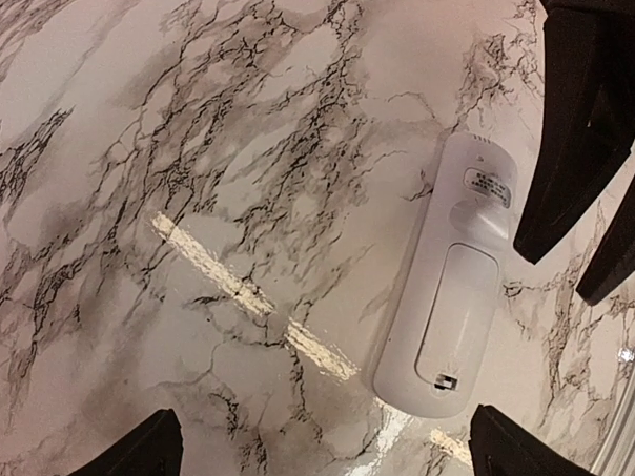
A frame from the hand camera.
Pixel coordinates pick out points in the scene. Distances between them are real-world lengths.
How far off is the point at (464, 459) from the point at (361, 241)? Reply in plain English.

That's roughly 121 millimetres.

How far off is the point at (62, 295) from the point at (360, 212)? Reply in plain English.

That's roughly 148 millimetres.

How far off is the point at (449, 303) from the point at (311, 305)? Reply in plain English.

That's roughly 59 millimetres.

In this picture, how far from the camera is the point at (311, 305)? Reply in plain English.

152 millimetres from the camera.

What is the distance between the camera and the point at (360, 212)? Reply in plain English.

The camera is 166 millimetres from the point at (360, 212).

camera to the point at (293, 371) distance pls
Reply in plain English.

Somewhere near 143 millimetres.

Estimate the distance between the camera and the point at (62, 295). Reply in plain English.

136 millimetres, roughly.

